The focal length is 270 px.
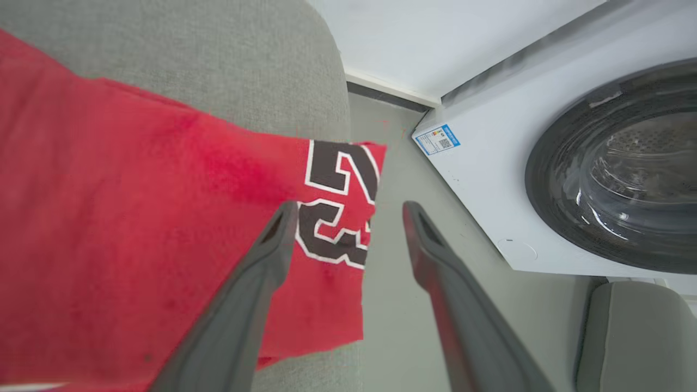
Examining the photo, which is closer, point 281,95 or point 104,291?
point 104,291

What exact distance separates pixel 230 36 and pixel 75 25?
88mm

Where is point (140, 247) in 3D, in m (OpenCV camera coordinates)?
(-0.109, 0.029, 0.138)

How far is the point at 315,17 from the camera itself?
260 mm

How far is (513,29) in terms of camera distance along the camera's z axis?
473 millimetres

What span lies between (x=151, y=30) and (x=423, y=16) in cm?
44.3

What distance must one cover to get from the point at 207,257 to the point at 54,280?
66 mm

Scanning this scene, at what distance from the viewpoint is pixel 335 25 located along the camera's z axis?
46.9 centimetres

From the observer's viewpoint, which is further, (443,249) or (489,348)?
(443,249)

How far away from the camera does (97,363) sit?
0.387 ft

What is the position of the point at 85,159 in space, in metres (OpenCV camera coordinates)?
(-0.131, -0.017, 0.128)

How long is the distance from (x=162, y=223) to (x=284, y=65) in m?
0.150

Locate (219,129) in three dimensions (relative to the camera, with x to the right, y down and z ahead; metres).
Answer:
(-0.074, -0.037, 0.154)

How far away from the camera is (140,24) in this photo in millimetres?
159

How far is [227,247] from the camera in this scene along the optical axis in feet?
0.508

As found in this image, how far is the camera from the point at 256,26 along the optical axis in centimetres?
21.0

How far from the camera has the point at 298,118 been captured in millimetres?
211

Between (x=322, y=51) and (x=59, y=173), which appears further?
(x=322, y=51)

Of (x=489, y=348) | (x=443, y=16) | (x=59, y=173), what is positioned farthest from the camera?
(x=443, y=16)

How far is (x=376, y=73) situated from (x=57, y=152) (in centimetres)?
57.6

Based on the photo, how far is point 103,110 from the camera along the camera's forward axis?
134 mm

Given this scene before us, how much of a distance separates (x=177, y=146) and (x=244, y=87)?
6.8 centimetres

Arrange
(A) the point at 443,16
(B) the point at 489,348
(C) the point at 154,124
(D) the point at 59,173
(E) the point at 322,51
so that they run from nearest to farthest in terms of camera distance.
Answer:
(B) the point at 489,348 < (D) the point at 59,173 < (C) the point at 154,124 < (E) the point at 322,51 < (A) the point at 443,16
